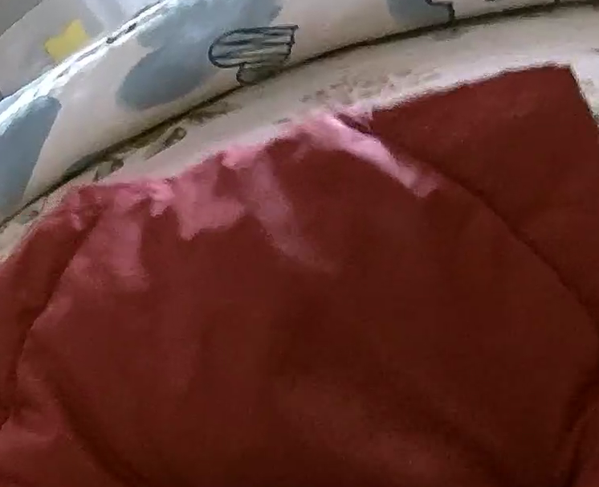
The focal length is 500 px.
[request] Compute the depth of the spot at pixel (291, 206) in camera coordinates. [centimetres] Digits only.
[reply] 11.8
[request] Find the garment. Give the pixel, then the depth in centimetres.
[reply] (336, 328), 10.7 cm
[request] Estimate depth: the spot at pixel (456, 251). [centimetres] Digits only.
[reply] 10.4
